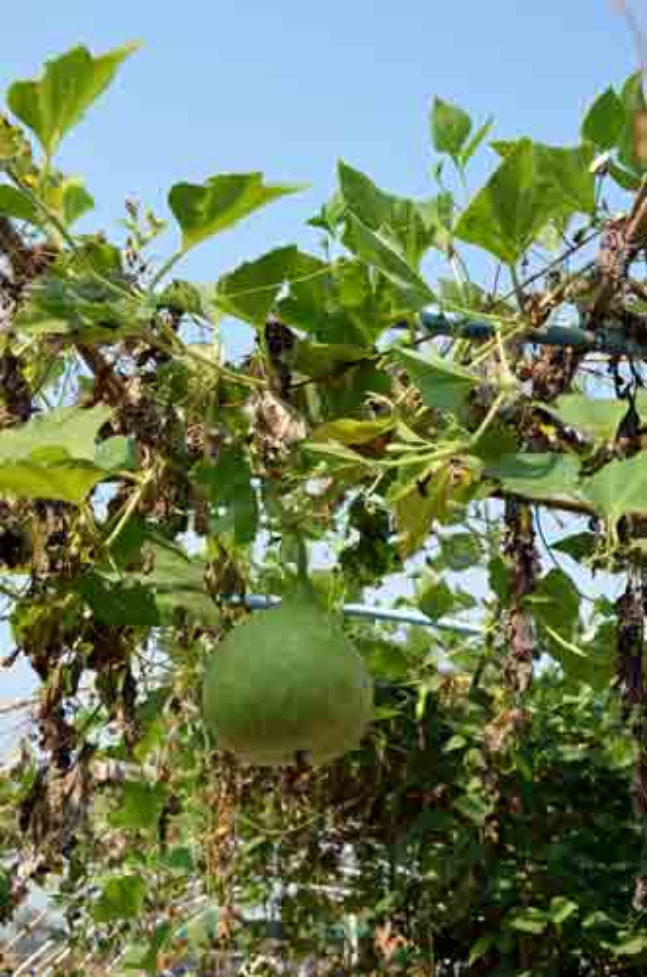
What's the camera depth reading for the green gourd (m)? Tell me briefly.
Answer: Around 2.06 m.
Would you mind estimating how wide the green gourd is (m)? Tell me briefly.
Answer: That'd be about 0.18 m.
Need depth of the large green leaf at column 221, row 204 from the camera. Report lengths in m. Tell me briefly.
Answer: 2.11 m, roughly.
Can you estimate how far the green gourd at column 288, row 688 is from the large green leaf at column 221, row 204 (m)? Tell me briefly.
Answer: Roughly 0.53 m.
